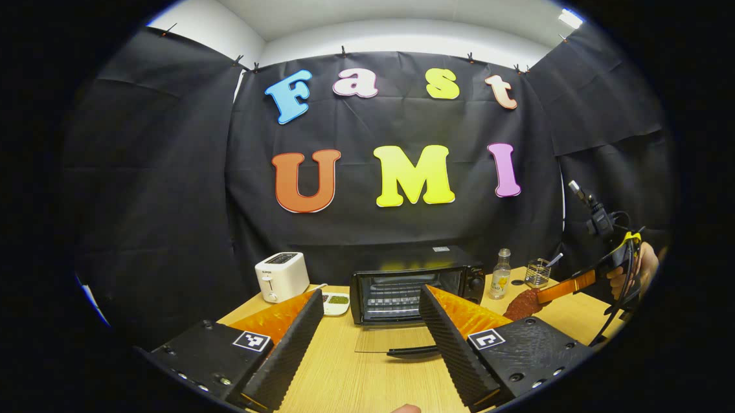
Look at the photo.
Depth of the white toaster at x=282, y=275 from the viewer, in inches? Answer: 21.6 in
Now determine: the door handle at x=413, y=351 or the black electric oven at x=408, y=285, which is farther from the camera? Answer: the black electric oven
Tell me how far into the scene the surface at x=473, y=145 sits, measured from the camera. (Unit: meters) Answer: 0.816 m
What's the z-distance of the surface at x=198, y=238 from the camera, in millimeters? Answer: 588 mm
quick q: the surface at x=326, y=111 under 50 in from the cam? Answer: yes
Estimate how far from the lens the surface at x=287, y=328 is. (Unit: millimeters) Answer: 84 mm
